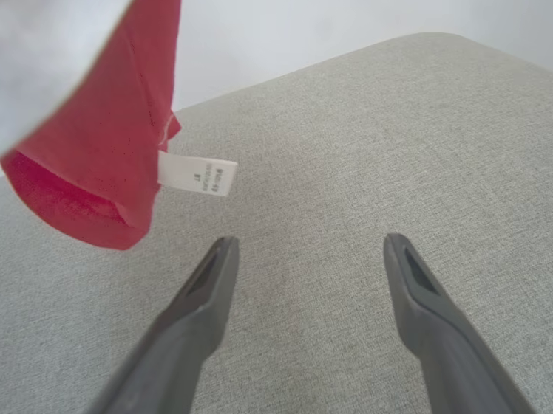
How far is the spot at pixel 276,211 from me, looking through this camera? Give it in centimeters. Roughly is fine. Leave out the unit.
26
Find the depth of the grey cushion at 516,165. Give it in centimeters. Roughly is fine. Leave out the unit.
23
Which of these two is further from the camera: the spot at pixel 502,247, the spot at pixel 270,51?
spot at pixel 270,51
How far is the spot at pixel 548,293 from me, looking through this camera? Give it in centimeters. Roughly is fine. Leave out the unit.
17
